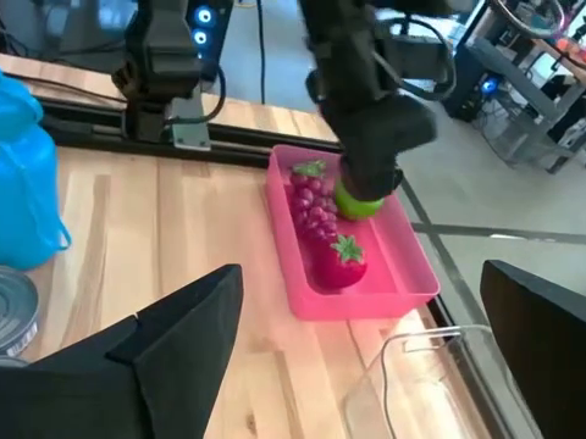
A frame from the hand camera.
(1) How far should the hand move laterally to line up with the blue bottle at x=0, y=150 in centimeters? Round it.
Solution: Left: 26 centimetres
(2) The blue bottle at x=0, y=150: how far in front of the fingers, along the direction the hand points in centimeters? Round it.
Solution: 19 centimetres
